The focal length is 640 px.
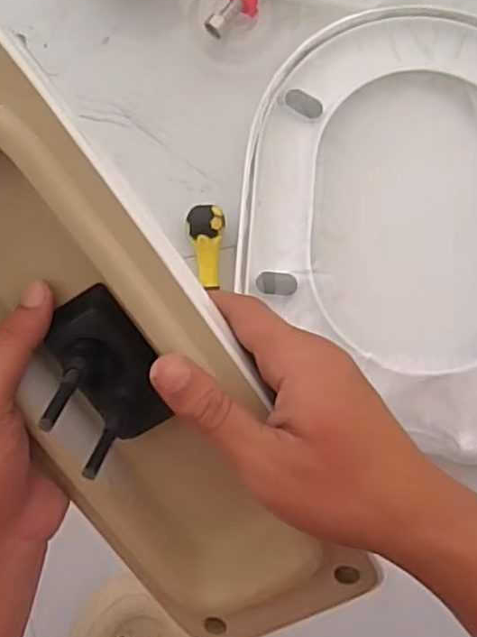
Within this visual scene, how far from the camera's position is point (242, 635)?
1.214 feet

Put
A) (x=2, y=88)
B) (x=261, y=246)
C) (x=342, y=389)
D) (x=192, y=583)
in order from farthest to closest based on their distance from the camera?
1. (x=261, y=246)
2. (x=192, y=583)
3. (x=342, y=389)
4. (x=2, y=88)

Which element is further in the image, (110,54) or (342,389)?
(110,54)

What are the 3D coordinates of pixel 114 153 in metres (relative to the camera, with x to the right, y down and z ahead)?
(-0.116, -0.156, 0.584)

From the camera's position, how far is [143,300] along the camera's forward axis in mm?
291

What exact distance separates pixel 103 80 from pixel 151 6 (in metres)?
0.088

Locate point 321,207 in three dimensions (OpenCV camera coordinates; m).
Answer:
(0.073, -0.100, 0.570)

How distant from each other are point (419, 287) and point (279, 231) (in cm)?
13.1

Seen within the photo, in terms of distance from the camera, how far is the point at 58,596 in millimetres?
572

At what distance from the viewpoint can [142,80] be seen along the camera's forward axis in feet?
1.969

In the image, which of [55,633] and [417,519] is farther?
[55,633]

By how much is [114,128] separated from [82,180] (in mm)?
338

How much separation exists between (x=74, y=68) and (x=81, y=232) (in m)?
0.380

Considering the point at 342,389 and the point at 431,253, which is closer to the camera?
the point at 342,389

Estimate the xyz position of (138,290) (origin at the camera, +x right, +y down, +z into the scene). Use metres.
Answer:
(-0.046, -0.014, 0.290)

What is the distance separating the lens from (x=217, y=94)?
1.980 feet

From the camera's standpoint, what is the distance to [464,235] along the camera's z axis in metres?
0.579

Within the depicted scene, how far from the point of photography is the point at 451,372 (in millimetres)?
562

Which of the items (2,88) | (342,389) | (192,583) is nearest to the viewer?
(2,88)

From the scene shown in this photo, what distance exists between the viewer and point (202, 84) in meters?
0.605

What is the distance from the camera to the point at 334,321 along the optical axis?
560mm

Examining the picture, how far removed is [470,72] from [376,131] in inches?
4.18

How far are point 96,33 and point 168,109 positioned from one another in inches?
3.98
